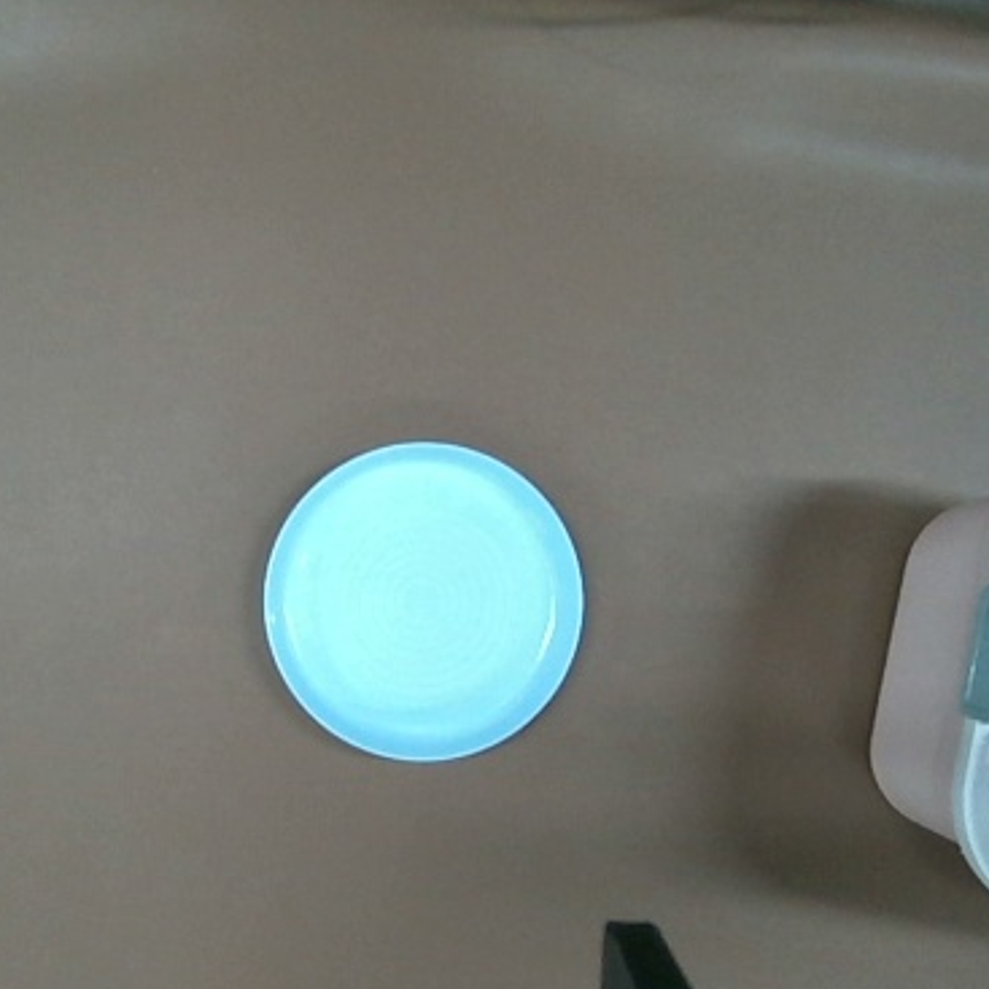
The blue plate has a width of one hundred eighty-seven millimetres.
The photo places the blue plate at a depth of six hundred twenty-three millimetres.
